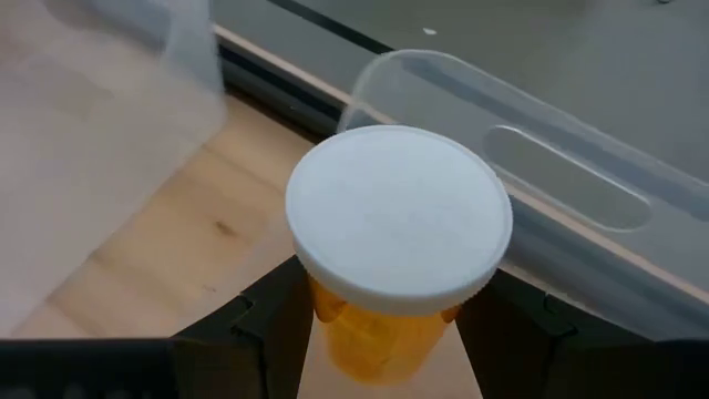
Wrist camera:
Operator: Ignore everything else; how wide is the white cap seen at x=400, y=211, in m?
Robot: Just about 0.04 meters.
